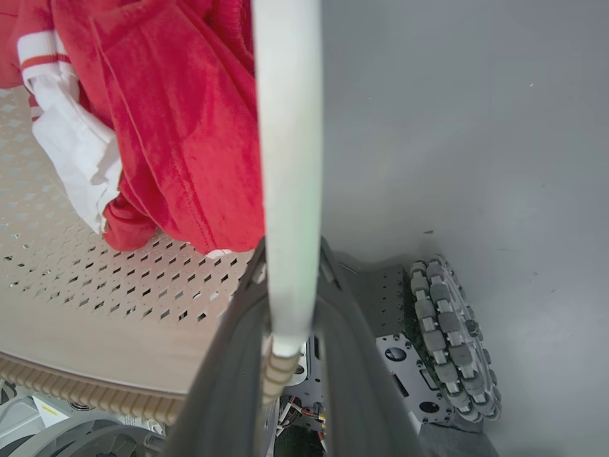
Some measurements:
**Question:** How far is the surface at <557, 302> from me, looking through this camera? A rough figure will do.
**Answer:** I'd estimate 489 mm.

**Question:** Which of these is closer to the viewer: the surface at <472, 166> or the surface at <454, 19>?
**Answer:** The surface at <454, 19>.

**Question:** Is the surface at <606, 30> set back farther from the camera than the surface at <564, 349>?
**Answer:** Nope

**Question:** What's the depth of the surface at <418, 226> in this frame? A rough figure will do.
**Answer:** 489 mm, roughly.

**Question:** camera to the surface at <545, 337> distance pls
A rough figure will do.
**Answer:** Its depth is about 529 mm.

